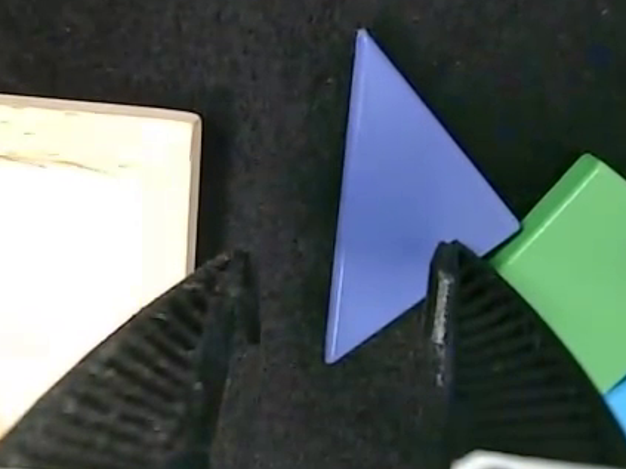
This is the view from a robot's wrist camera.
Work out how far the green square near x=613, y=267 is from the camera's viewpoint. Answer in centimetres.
12.7 cm
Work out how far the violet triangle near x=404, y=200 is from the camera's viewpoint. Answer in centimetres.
12.4 cm
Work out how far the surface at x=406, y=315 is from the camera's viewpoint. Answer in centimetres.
14.3 cm
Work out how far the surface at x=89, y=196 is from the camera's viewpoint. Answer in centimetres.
13.5 cm
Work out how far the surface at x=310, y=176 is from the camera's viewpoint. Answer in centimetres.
13.3 cm
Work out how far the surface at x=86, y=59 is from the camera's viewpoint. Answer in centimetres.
12.8 cm
